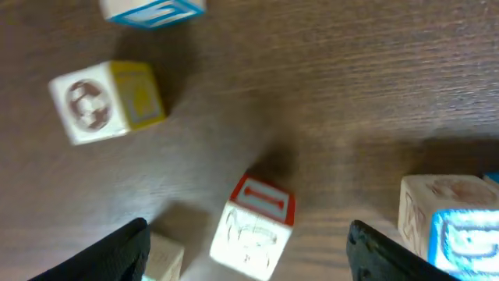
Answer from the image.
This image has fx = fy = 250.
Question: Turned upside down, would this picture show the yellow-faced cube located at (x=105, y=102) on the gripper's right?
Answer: Yes.

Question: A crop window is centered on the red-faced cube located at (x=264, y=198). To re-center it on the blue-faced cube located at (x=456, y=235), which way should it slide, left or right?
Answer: Right.

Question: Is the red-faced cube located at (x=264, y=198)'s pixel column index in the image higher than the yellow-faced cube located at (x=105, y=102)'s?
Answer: Yes.

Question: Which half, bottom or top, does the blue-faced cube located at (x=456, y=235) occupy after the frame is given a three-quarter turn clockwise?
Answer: Top.

